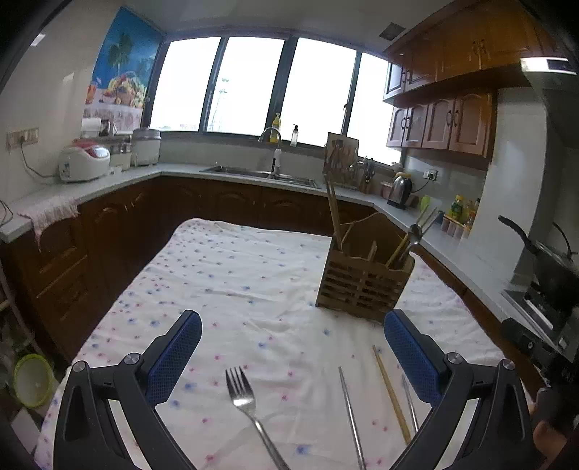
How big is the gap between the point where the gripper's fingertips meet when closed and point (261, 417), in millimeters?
176

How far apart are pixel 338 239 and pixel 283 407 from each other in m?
0.26

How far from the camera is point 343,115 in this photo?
1.73 m

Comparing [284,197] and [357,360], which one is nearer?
[357,360]

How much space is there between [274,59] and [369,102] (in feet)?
3.17

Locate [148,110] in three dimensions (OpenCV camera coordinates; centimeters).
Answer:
(-139.5, -132.8, 152.8)

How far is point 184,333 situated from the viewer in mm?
84

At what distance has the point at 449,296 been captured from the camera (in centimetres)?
51.4

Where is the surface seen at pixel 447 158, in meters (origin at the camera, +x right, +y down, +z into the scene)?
(1.054, -0.601, 1.152)

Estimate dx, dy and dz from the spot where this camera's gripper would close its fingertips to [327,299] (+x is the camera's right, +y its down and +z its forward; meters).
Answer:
(0.062, 0.056, 0.245)

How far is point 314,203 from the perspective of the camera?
4.337 feet

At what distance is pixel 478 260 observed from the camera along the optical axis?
72.3 cm

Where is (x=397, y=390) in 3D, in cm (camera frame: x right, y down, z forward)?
(15.5, 21.0, 24.7)

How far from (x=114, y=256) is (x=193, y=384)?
40.33 inches

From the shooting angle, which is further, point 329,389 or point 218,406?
point 329,389

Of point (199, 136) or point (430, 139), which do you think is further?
point (199, 136)

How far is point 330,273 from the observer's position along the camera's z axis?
1.172ft

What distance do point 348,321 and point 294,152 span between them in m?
1.64

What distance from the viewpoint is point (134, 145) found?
1.21 metres

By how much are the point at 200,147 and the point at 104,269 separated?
1345mm

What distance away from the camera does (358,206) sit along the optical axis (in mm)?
1351

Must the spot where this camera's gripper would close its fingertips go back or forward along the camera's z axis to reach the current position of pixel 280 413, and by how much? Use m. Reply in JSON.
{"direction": "forward", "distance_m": 0.076}

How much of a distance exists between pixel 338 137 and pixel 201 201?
1106mm

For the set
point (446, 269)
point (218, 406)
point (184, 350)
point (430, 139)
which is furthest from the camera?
point (430, 139)

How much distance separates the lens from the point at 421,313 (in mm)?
432

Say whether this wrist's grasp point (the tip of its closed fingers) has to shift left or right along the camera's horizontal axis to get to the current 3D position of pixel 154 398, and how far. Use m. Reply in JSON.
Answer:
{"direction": "left", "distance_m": 0.048}

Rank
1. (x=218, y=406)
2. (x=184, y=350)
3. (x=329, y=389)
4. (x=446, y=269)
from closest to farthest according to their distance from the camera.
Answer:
1. (x=184, y=350)
2. (x=218, y=406)
3. (x=329, y=389)
4. (x=446, y=269)
